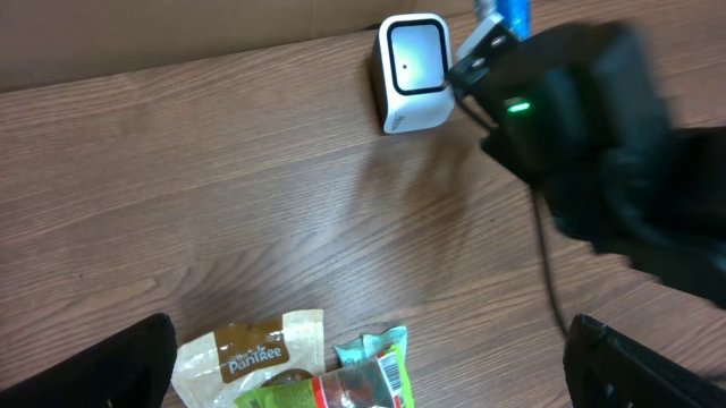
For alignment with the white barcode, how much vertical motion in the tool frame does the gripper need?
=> down by 24.1 cm
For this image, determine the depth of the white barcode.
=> 38.0 cm
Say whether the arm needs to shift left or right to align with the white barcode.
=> right
